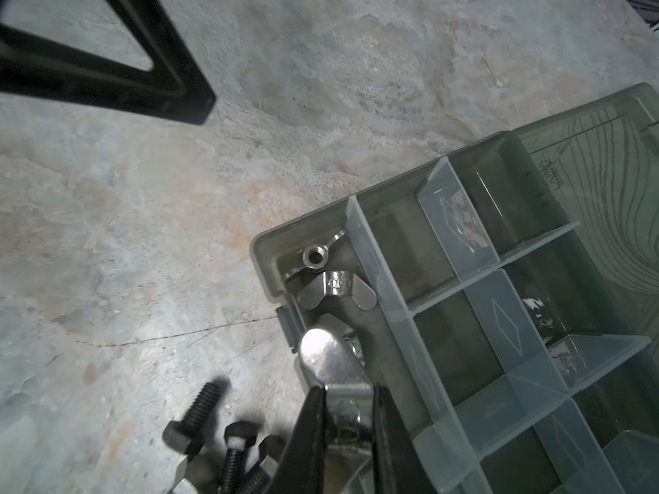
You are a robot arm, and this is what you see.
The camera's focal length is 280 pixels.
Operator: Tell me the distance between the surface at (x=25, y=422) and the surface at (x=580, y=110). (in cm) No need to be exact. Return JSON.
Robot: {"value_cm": 48}
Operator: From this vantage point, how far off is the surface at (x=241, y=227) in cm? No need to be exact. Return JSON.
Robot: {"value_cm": 22}
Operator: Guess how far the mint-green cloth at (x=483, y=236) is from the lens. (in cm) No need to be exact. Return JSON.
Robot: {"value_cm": null}
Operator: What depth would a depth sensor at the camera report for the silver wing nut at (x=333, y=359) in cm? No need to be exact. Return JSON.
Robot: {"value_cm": 9}
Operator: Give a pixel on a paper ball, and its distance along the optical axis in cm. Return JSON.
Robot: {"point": null, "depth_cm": null}
